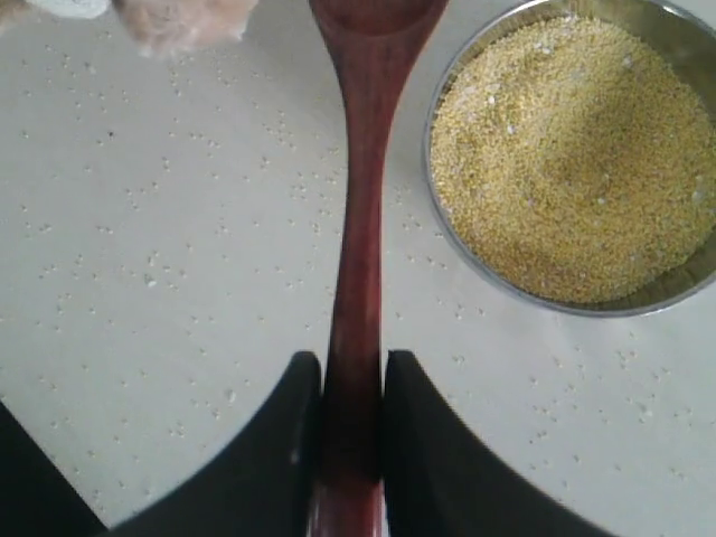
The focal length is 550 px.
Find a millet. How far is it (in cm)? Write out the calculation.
Location: (571, 168)
Opposite edges: (504, 37), (646, 284)
Size in the image = √((646 - 504)² + (284 - 37)²) = 285 px
Real size ≈ 12.3 cm
Depth = focal length · real size / size in the image = 550 · 12.3 / 285 = 23.7 cm
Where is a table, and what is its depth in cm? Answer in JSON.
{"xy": [147, 281], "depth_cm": 29.4}
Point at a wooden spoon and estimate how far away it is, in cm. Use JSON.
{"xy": [360, 201], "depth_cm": 11.3}
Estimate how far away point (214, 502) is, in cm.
6.5
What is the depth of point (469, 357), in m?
0.280
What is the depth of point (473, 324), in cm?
28.2
